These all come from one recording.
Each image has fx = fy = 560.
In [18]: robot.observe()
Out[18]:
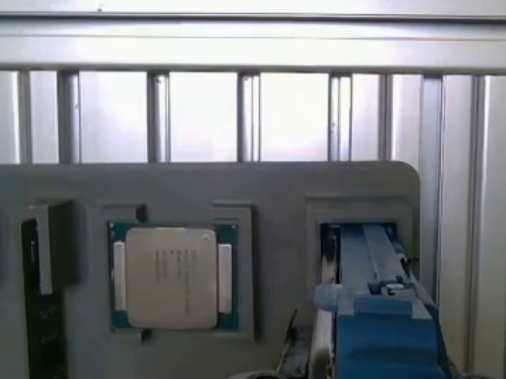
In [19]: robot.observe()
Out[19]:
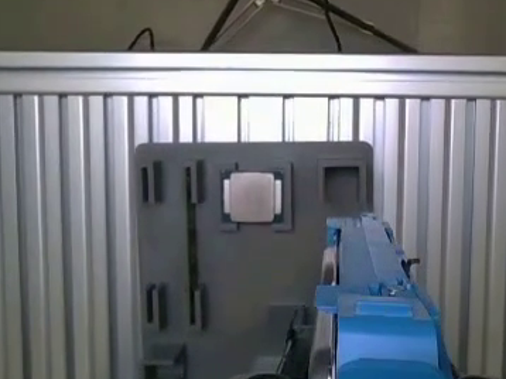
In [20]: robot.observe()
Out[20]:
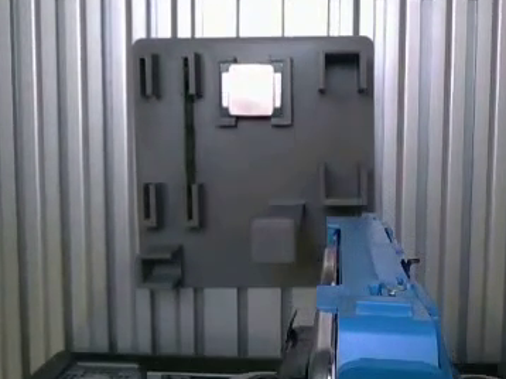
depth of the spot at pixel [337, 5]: 18.5 inches
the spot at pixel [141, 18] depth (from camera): 19.3 inches
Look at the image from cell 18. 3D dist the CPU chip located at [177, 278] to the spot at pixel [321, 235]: 2.4 inches
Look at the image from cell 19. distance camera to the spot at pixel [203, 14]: 50.4 inches
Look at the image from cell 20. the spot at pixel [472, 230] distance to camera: 18.6 inches
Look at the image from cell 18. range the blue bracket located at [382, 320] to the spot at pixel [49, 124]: 7.6 inches
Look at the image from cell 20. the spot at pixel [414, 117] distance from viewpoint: 18.5 inches
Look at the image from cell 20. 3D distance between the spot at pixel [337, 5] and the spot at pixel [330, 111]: 3.6 inches
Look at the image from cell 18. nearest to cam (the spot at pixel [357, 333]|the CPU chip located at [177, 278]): the spot at pixel [357, 333]
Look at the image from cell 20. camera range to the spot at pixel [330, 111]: 18.5 inches
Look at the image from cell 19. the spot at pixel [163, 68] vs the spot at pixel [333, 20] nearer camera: the spot at pixel [163, 68]
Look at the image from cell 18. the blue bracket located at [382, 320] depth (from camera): 4.3 inches
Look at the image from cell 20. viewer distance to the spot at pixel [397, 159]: 18.7 inches
